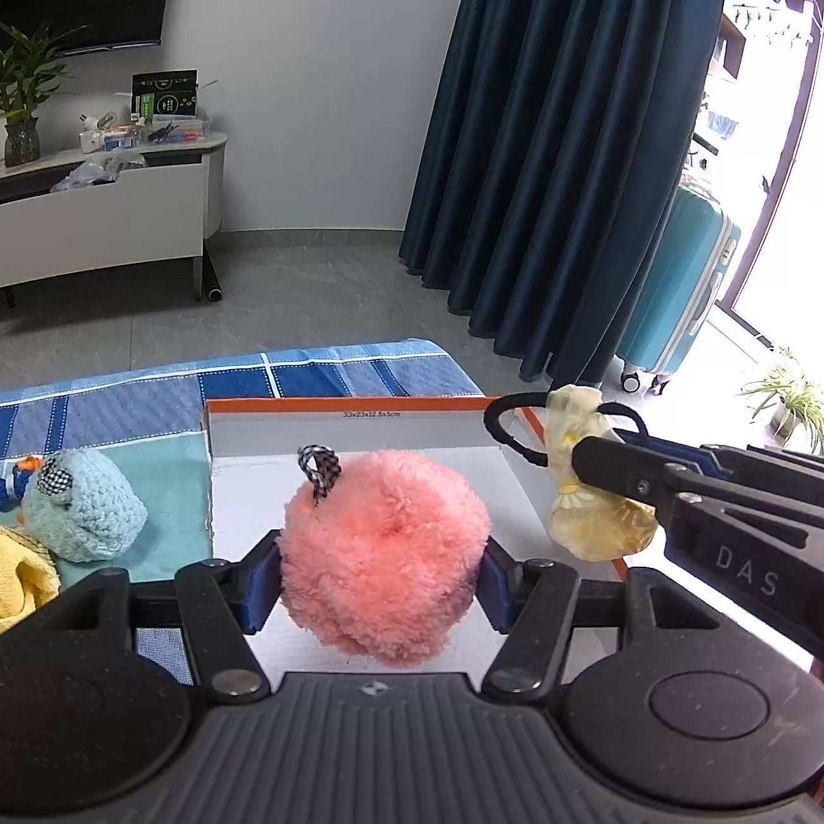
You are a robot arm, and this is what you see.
Scanning the image from left to right, is the pink puff passed before the teal knitted plush? No
If this photo were printed across a two-page spread, which page would the teal knitted plush be on, right or left? Left
With two side-by-side cameras at this spot, which would have the bigger pixel offset between views: the teal knitted plush or the pink puff? The pink puff
With one ping from a sonar on the camera, would it pick up the echo off the teal knitted plush before the one off the pink puff? No
